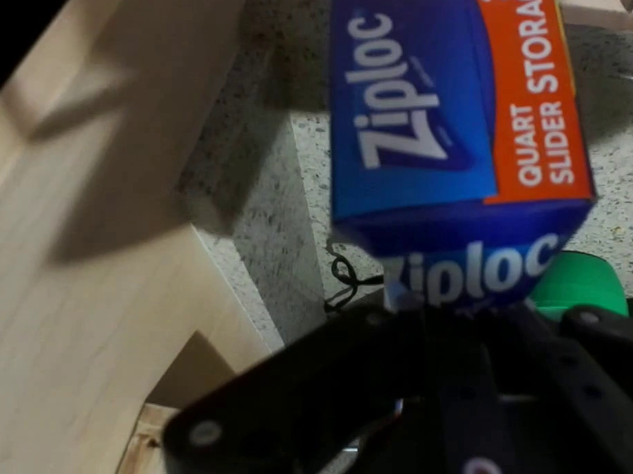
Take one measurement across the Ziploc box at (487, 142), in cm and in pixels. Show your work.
Physical size ≈ 4.8 cm
Edges: (332, 145), (583, 141)
Apparent size = √((583 − 332)² + (145 − 141)²) = 251 px
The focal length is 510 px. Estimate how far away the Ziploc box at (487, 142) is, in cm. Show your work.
Depth = focal length × physical size / apparent size = 510 × 4.8 / 251 = 9.8 cm
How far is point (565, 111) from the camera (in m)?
0.10
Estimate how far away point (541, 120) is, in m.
0.10
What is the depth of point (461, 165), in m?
0.10
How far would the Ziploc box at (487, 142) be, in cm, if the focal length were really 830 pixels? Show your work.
Depth = focal length × physical size / apparent size = 830 × 4.8 / 251 = 15.9 cm
